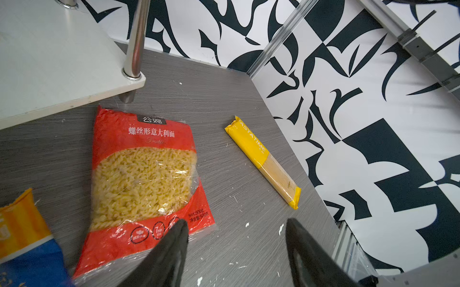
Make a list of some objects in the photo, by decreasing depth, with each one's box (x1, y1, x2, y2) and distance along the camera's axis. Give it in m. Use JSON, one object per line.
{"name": "yellow spaghetti package", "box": [225, 116, 301, 210], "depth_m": 0.475}
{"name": "red pasta bag", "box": [73, 107, 215, 285], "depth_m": 0.248}

